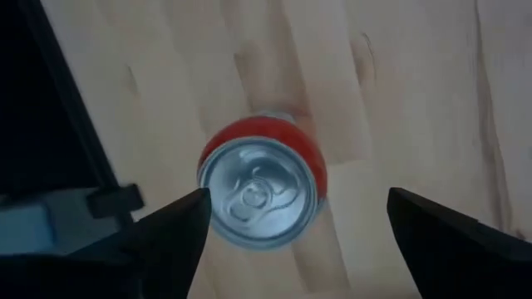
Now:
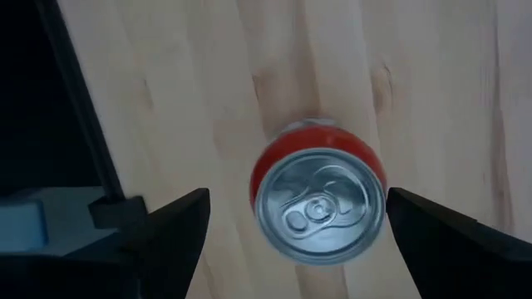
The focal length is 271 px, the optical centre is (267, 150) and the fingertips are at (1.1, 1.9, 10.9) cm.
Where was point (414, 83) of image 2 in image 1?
[395, 50]
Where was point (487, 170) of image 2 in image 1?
[476, 136]
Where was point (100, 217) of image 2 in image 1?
[97, 207]
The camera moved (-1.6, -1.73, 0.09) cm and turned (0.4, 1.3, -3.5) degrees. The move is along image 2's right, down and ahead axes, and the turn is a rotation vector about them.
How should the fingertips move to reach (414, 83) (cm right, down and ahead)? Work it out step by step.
In image 1: (395, 50)
Lens distortion: small
With the camera's turn undone = (395, 50) rotated by (-0.4, -1.3, 3.5) degrees = (393, 61)
Parallax in y = 61 - 83 = -22 px
Pixels from centre = 61 - 150 = -89 px
Depth = (focal length * move down - pixels from centre * move ahead) / parallax = (271 * (-1.73) - (-89) * 0.09) / (-22) = (-468.83 - (-8.01)) / (-22) = -460.82 / (-22) = 20.9 cm
Right of the camera: about 11.4 cm
Down from the camera: about -5.3 cm
From the fingertips = (right, down, depth) - fingertips = (11.4, -5.3, 20.9) - (1.1, 1.9, 10.9) = (10.3, -7.2, 10.0) cm
If I closed now, would that point be between the fingertips? no
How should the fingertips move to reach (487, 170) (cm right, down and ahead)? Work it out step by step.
In image 1: (476, 136)
Lens distortion: small
With the camera's turn undone = (476, 136) rotated by (-0.4, -1.3, 3.5) degrees = (467, 150)
Parallax in x = 467 - 487 = -20 px
Pixels from centre = 467 - 267 = 200 px
Depth = (focal length * move right - pixels from centre * move ahead) / parallax = (271 * (-1.6) - 200 * 0.09) / (-20) = (-433.6 - 18) / (-20) = -451.6 / (-20) = 22.6 cm
Right of the camera: about 18.6 cm
Down from the camera: about 1.7 cm
From the fingertips = (right, down, depth) - fingertips = (18.6, 1.7, 22.6) - (1.1, 1.9, 10.9) = (17.5, -0.2, 11.7) cm
If I closed now, would that point be between the fingertips? no
